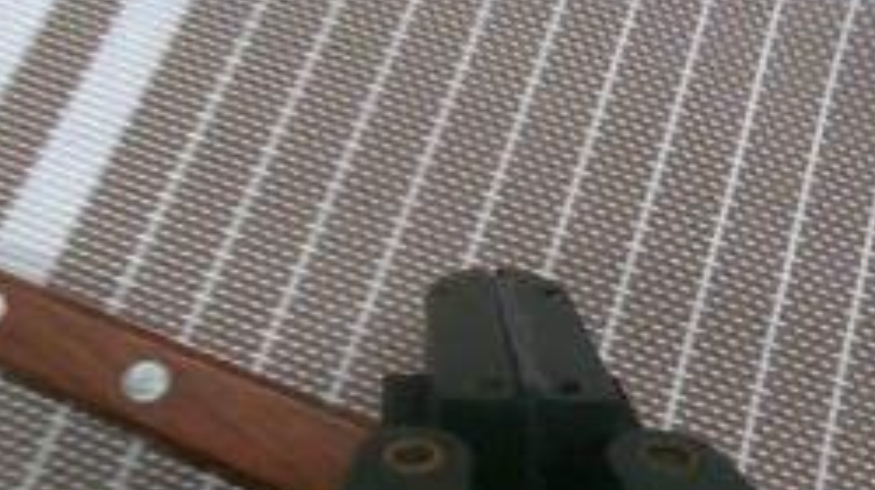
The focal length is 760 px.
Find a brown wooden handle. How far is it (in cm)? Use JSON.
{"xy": [257, 432], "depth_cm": 10.8}
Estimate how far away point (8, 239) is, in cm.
12.5
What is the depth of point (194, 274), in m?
0.125
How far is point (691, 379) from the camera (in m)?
0.124
